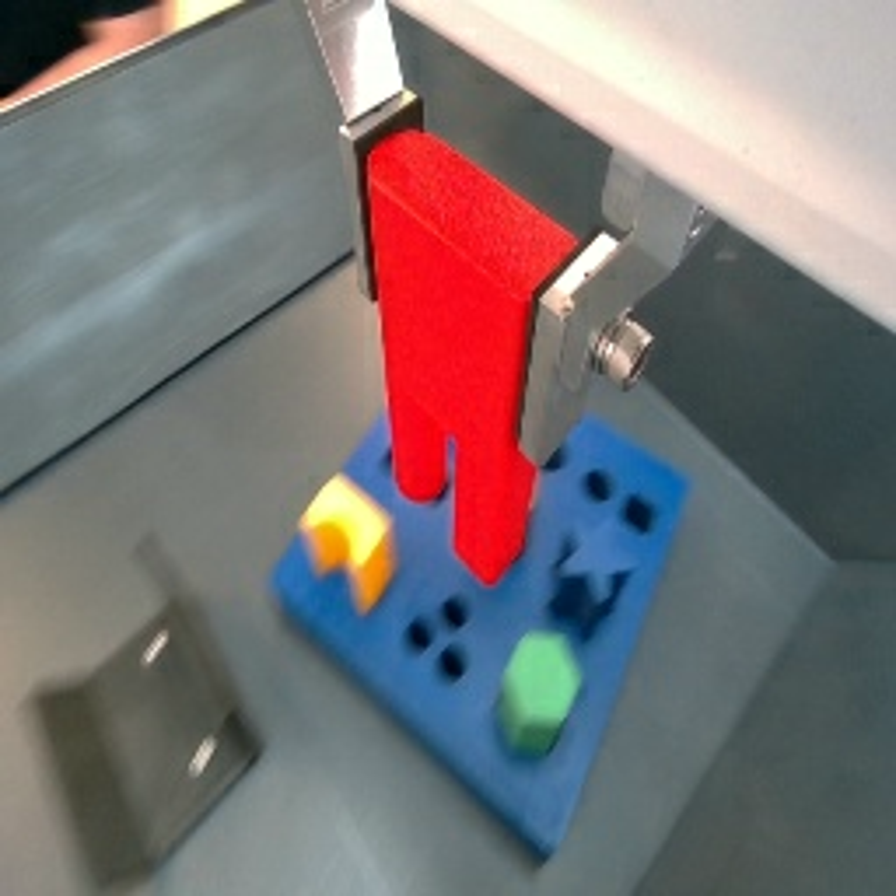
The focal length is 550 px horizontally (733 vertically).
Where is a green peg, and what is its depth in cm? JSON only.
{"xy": [544, 691], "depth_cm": 29.9}
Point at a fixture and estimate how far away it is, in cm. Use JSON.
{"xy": [155, 715], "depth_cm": 38.7}
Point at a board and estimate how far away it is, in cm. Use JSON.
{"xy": [439, 687], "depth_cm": 35.1}
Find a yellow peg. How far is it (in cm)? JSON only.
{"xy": [344, 530], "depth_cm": 35.4}
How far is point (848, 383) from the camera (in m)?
0.396
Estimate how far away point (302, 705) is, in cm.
39.6
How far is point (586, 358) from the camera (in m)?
0.113
